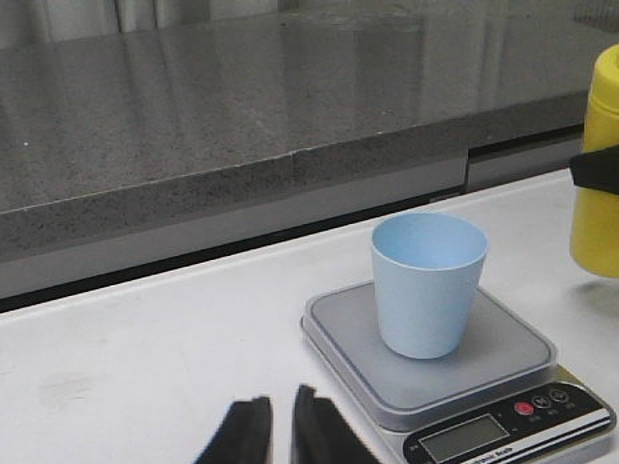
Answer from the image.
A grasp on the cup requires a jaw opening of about 66 mm.
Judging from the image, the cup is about 100 mm long.
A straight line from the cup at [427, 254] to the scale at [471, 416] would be 114 mm long.
